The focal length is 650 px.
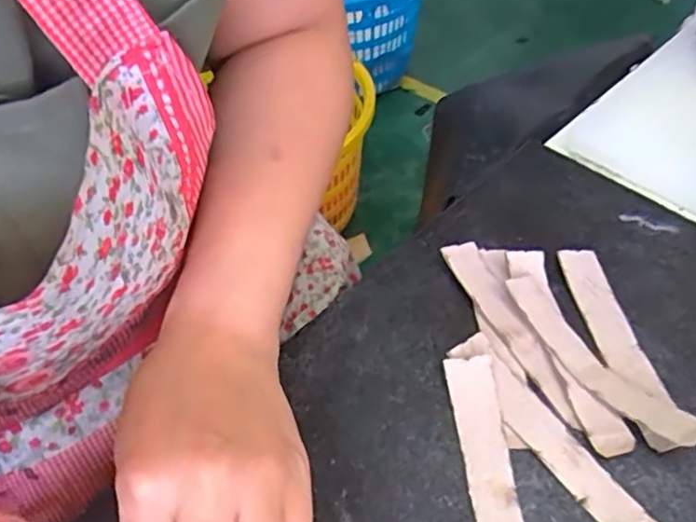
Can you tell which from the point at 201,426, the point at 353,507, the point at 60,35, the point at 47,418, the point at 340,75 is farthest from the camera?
the point at 340,75

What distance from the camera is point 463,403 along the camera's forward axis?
0.999ft

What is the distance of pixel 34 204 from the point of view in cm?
22.9

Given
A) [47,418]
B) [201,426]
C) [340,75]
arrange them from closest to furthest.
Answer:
1. [201,426]
2. [47,418]
3. [340,75]

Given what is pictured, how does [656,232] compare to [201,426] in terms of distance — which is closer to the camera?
[201,426]

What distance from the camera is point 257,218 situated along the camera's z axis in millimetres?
302

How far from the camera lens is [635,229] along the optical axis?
14.73 inches

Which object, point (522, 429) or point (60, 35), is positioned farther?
point (522, 429)

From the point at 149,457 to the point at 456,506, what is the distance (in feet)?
0.440

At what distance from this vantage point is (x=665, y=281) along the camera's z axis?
1.151ft

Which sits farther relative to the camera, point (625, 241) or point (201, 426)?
point (625, 241)

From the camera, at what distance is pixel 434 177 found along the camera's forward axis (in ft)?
1.944

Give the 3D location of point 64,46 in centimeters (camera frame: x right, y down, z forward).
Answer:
(-8.2, -6.2, 19.3)

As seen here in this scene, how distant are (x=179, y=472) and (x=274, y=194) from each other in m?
0.139

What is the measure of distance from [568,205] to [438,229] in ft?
0.259

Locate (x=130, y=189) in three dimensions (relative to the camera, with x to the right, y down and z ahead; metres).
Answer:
(-0.073, -0.024, 0.222)

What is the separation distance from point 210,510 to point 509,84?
46.3cm

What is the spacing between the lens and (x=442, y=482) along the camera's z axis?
28.5 centimetres

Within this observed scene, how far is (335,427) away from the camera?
0.306m

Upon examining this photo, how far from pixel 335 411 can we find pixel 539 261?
0.139 m

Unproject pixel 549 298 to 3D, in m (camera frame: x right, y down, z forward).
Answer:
(0.107, 0.020, 0.343)

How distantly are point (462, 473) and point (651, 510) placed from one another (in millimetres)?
80

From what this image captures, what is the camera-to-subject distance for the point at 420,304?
13.86 inches
